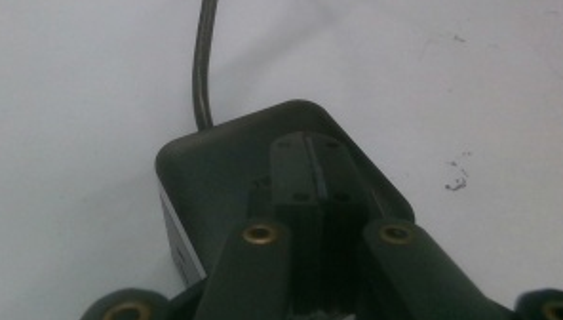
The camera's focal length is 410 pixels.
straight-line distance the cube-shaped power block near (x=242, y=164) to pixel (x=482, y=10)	27.8 cm.
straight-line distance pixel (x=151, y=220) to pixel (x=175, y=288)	3.2 cm.
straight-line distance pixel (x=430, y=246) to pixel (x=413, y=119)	16.7 cm.
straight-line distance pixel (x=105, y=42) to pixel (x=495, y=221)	22.7 cm.
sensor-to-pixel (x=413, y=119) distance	22.7 cm.
